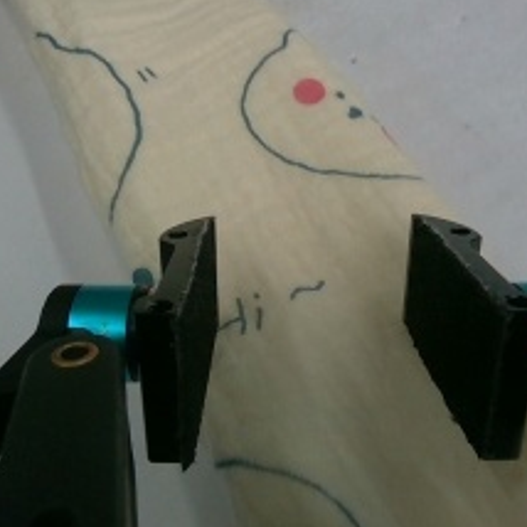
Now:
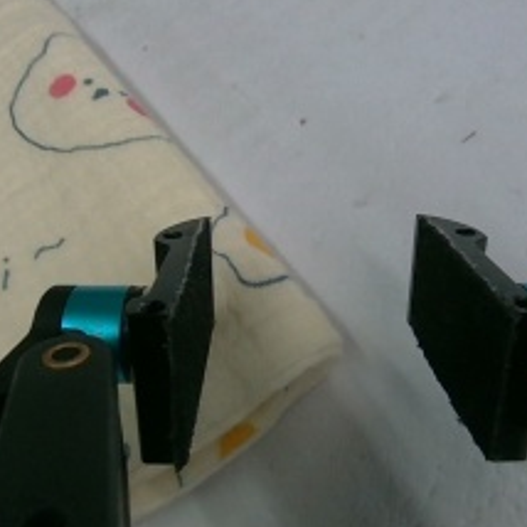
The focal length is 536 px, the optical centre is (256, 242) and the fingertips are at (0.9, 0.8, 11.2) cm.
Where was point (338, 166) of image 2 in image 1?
out of view
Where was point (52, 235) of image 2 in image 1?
[310, 276]
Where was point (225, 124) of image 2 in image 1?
[461, 169]
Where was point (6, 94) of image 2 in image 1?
[233, 86]
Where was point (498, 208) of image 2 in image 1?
out of view
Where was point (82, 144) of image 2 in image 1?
[340, 168]
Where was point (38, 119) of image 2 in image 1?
[279, 125]
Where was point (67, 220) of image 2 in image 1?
[328, 262]
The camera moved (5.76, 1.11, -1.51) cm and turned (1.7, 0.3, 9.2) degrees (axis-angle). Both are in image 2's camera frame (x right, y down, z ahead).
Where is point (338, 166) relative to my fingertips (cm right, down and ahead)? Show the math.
Same point in image 1: out of view, so can't triangulate
Estimated depth ≈ 13.9 cm
Right of the camera = (x − centre x) × depth ÷ focal length = (338 − 256) × 13.9 ÷ 536 = 2.1 cm
Down from the camera = (y − centre y) × depth ÷ focal length = (166 − 242) × 13.9 ÷ 536 = -2.0 cm
From the fingertips = (right, down, depth) − fingertips = (2.1, -2.0, 13.9) − (0.9, 0.8, 11.2) = (1.2, -2.8, 2.7) cm
Would the fingertips close on that exact spot? no
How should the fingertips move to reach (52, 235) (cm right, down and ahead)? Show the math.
Same point in image 1: (310, 276)
Lens distortion: small
Corrected for the turn = (310, 276) rotated by (-1.7, -0.3, -9.2) degrees = (313, 283)
Shift in x = 313 − 52 = 261 px
Pixels from centre = 313 − 256 = 57 px
Depth = (focal length × move right − pixels from centre × move ahead) ÷ shift = (536 × 5.76 − 57 × (-1.51)) ÷ 261 = (3087.36 − (-86.07)) ÷ 261 = 3173.43 ÷ 261 = 12.2 cm
Right of the camera = (x − centre x) × depth ÷ focal length = (52 − 256) × 12.2 ÷ 536 = -4.6 cm
Down from the camera = (y − centre y) × depth ÷ focal length = (235 − 242) × 12.2 ÷ 536 = -0.2 cm
From the fingertips = (right, down, depth) − fingertips = (-4.6, -0.2, 12.2) − (0.9, 0.8, 11.2) = (-5.5, -1.0, 1.0) cm
Would the fingertips close on that exact spot? no
